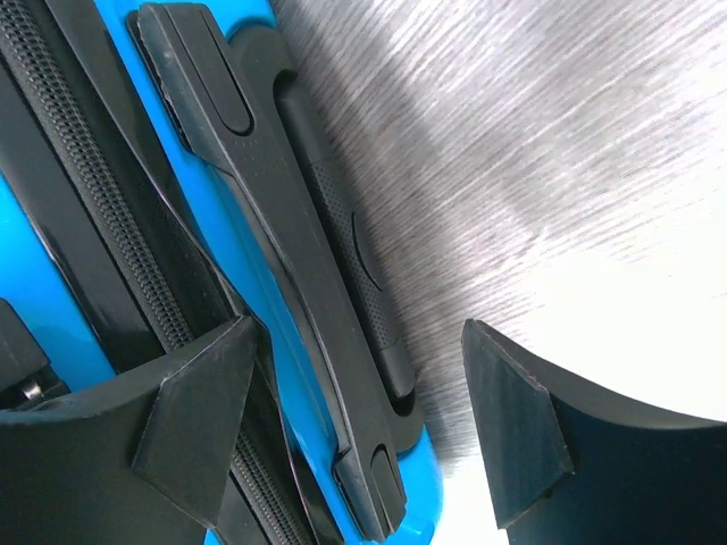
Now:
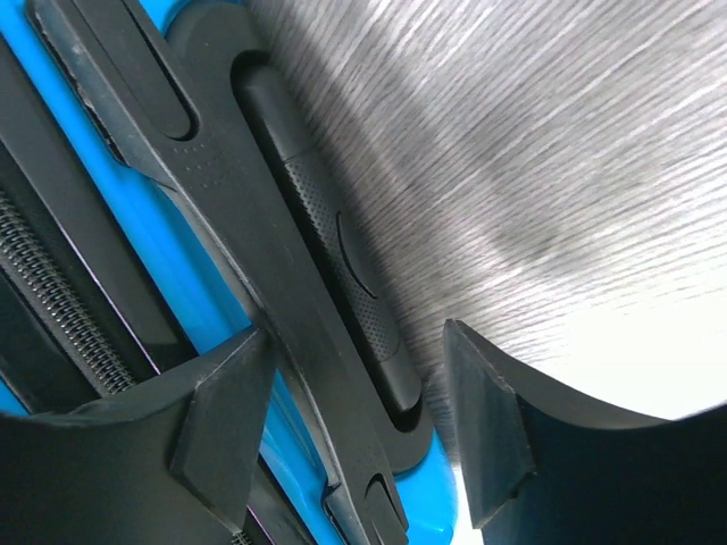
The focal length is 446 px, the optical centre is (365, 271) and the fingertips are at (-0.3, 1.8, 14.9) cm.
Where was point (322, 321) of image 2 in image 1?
[340, 301]
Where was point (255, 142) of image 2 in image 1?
[290, 145]
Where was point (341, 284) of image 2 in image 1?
[352, 275]
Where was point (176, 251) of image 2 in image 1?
[226, 228]
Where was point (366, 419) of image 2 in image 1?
[373, 393]
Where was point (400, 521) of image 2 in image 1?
[399, 492]
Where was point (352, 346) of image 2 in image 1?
[361, 330]
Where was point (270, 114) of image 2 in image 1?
[302, 123]
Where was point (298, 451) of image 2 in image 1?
[313, 419]
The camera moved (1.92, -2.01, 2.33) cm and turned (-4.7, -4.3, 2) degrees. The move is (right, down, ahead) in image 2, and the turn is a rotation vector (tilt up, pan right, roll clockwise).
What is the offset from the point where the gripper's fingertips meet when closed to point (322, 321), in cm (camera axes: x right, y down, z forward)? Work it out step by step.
Same point in image 1: (340, 301)
Lens distortion: small
Without the rotation = (340, 301) rotated by (4.7, 4.3, -2) degrees = (374, 265)
Disparity in y = 265 − 321 = -56 px
Pixels from centre = 265 − 271 = -6 px
Depth = (focal length × move down − pixels from centre × move ahead) / disparity = (446 × (-2.01) − (-6) × 2.33) / (-56) = (-896.46 − (-13.98)) / (-56) = -882.48 / (-56) = 15.8 cm
Right of the camera = (x − centre x) × depth / focal length = (322 − 365) × 15.8 / 446 = -1.5 cm
Down from the camera = (y − centre y) × depth / focal length = (321 − 271) × 15.8 / 446 = 1.8 cm
From the fingertips = (right, down, depth) − fingertips = (-1.5, 1.8, 15.8) − (-0.3, 1.8, 14.9) = (-1.2, 0.0, 0.9) cm
Would closing now pinch that exact spot? maybe
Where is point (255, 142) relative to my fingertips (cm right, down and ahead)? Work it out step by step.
Same point in image 1: (290, 145)
Lens distortion: small
Without the rotation = (290, 145) rotated by (4.7, 4.3, -2) degrees = (317, 108)
Disparity in x = 317 − 255 = 62 px
Pixels from centre = 317 − 365 = -48 px
Depth = (focal length × move right − pixels from centre × move ahead) / disparity = (446 × 1.92 − (-48) × 2.33) / 62 = (856.32 − (-111.84)) / 62 = 968.16 / 62 = 15.6 cm
Right of the camera = (x − centre x) × depth / focal length = (255 − 365) × 15.6 / 446 = -3.8 cm
Down from the camera = (y − centre y) × depth / focal length = (142 − 271) × 15.6 / 446 = -4.5 cm
From the fingertips = (right, down, depth) − fingertips = (-3.8, -4.5, 15.6) − (-0.3, 1.8, 14.9) = (-3.5, -6.3, 0.7) cm
Would closing now pinch that exact spot? no
